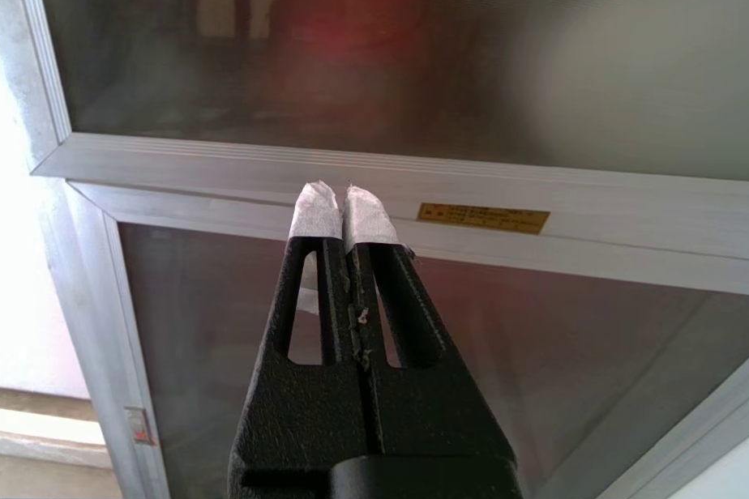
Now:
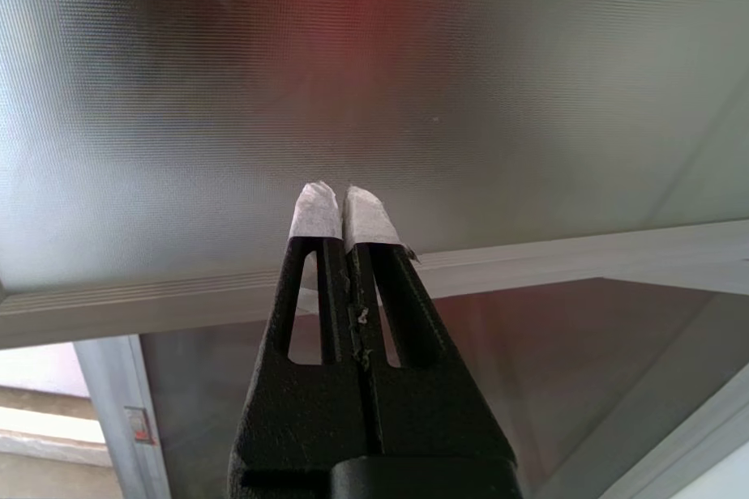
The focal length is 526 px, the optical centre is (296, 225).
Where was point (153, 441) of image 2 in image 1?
[153, 442]
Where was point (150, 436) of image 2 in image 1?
[150, 436]
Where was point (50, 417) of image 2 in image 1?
[49, 419]
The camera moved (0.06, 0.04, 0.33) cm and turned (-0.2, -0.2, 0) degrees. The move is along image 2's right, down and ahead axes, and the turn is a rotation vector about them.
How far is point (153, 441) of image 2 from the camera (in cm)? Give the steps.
In image 1: (153, 442)
Lens distortion: small
Corrected for the turn = (153, 442) rotated by (0.2, 0.2, 0) degrees = (155, 440)
Parallax in x = 155 - 153 = 2 px, too small to triangulate
Estimated depth ≈ 67.2 cm
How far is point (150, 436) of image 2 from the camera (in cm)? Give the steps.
In image 1: (150, 436)
Lens distortion: small
Corrected for the turn = (150, 436) rotated by (0.2, 0.2, 0) degrees = (152, 434)
Parallax in x = 152 - 150 = 2 px, too small to triangulate
Estimated depth ≈ 66.5 cm
